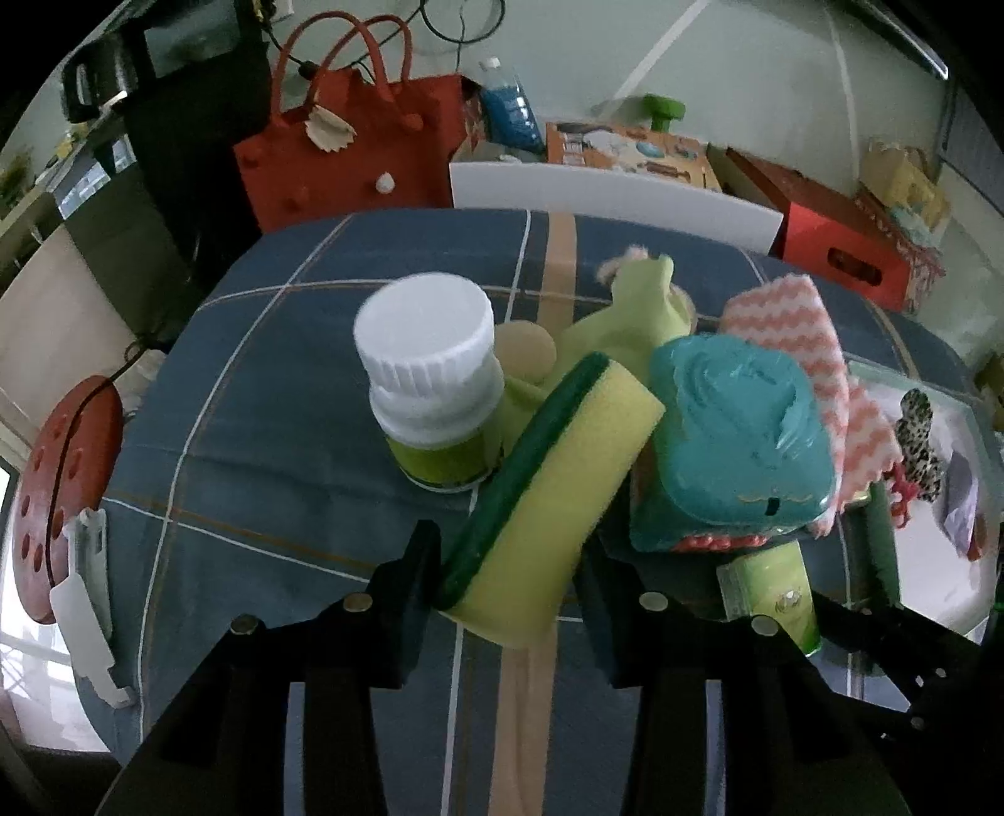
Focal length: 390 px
Q: I'm trying to tell which is farther from the camera, the teal box or the yellow sponge seen at 514,556.
A: teal box
Q: The yellow sponge seen at 514,556 width, in centimeters? Just the number.
A: 3.2
